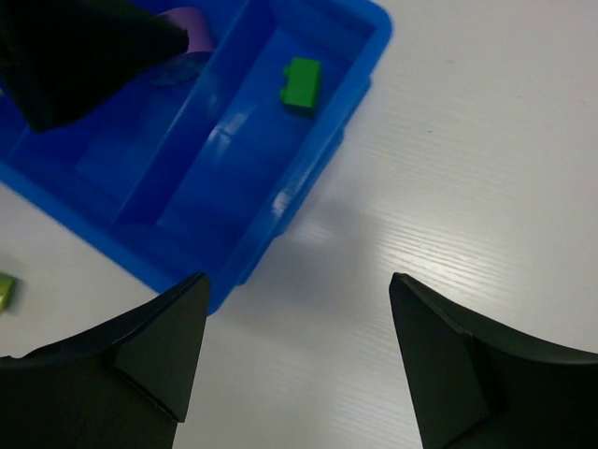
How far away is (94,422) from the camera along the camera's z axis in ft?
0.22

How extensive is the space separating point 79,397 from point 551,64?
0.33 metres

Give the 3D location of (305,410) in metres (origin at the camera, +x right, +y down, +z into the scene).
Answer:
(-0.001, 0.141, 0.285)

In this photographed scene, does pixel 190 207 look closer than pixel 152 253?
No

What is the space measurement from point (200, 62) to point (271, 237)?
143 mm

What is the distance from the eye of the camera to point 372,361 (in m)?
0.28

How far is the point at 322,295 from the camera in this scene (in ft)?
0.93

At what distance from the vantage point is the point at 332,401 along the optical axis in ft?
0.93

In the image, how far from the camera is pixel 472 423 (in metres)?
0.08

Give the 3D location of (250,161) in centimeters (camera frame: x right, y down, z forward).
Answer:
(-4.2, -5.2, 28.4)

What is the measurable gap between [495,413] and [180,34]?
0.621ft

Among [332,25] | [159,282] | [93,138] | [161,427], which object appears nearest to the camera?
[161,427]

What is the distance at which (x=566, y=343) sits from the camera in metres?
0.27

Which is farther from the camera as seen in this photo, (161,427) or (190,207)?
(190,207)

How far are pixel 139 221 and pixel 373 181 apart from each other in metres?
0.17

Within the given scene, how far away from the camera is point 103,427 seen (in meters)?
0.07

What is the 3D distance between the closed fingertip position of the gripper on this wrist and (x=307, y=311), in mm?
142

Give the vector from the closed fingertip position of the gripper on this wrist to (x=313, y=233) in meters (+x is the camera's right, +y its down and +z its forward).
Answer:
(0.009, -0.018, 0.134)

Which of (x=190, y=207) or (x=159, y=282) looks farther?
(x=190, y=207)

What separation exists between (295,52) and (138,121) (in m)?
0.14

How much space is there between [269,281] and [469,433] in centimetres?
21.5

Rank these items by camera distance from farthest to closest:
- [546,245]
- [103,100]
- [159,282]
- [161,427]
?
[546,245]
[159,282]
[103,100]
[161,427]

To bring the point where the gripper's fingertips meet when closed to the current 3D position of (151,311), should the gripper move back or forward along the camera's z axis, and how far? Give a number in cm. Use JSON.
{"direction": "back", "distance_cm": 4.6}

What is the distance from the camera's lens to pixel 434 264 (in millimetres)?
274

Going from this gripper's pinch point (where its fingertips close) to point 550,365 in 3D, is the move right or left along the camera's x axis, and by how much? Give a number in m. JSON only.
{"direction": "right", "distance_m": 0.040}

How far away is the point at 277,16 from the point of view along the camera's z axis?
0.860ft

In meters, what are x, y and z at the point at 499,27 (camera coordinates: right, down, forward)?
(0.142, -0.147, 0.266)
